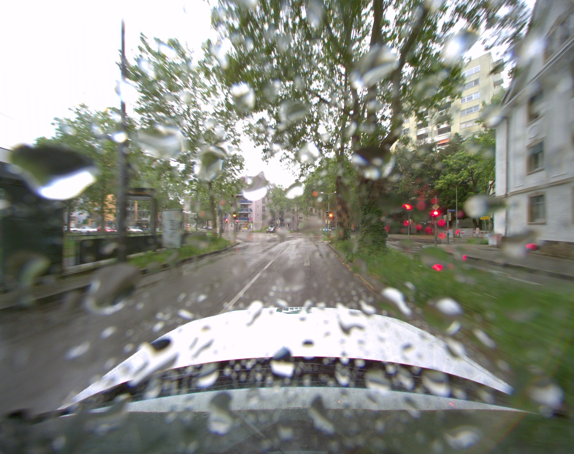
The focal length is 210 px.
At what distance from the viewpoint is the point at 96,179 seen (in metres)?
24.4

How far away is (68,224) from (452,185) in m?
48.3

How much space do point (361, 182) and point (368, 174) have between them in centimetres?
56

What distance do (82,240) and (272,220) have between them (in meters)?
68.8

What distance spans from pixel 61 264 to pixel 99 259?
129 centimetres

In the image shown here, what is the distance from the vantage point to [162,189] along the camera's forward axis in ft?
178

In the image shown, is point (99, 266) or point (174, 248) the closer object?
point (99, 266)

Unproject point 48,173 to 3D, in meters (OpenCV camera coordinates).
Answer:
(-6.26, -1.32, 5.55)

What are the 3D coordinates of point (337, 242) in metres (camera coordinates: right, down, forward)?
(3.69, 1.31, 17.17)

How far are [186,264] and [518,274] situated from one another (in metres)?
10.9

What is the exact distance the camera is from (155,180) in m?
16.5

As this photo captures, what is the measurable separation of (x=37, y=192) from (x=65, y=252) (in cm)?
165

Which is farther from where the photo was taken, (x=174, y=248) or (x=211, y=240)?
(x=211, y=240)

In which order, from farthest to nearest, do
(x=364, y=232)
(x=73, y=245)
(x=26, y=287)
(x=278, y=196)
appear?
(x=278, y=196) > (x=364, y=232) > (x=73, y=245) > (x=26, y=287)

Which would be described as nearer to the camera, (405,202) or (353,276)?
(353,276)

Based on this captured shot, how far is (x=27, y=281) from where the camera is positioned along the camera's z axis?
199 inches

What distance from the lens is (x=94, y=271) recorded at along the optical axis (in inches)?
260

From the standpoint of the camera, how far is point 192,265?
10.6 m

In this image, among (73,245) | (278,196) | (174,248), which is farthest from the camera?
(278,196)

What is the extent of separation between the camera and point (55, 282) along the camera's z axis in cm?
542

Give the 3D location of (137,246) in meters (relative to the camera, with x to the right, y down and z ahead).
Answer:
(-6.60, 0.87, 9.26)

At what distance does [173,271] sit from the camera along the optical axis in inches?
302

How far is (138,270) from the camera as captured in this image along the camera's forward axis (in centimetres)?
717
